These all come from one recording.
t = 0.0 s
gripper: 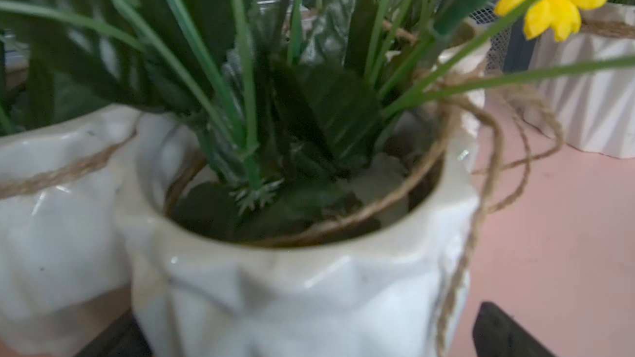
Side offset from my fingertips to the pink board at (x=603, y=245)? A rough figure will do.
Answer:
right by 5 inches
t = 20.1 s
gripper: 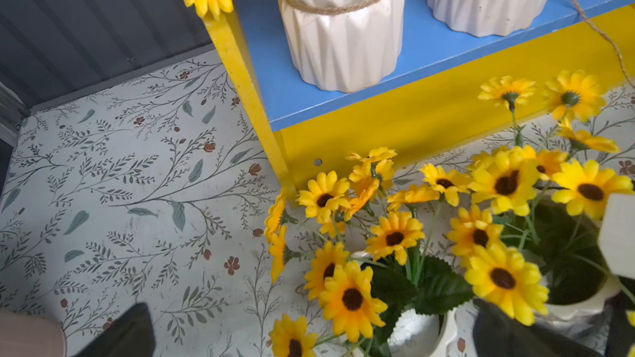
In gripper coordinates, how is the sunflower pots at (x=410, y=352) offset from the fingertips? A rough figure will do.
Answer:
right by 3 inches, down by 5 inches, forward by 3 inches
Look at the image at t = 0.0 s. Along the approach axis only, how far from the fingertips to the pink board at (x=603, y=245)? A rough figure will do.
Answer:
2 inches
